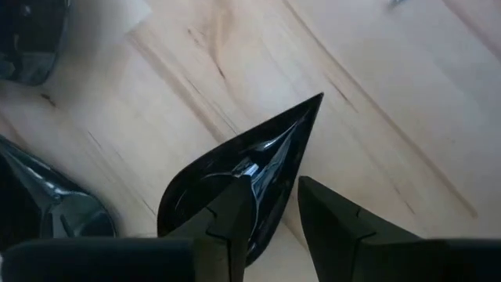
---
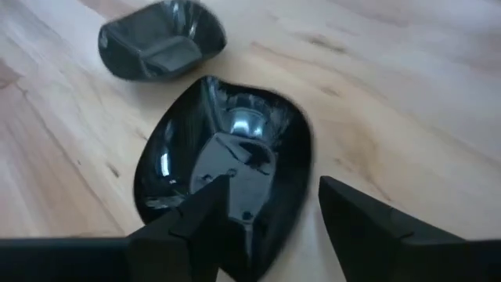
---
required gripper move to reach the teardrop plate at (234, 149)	1.9 cm left, 0.5 cm up and 2.9 cm forward.
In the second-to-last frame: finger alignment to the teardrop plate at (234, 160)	1.8 cm left and 0.7 cm up.
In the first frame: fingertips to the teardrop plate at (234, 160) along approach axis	1.1 cm.
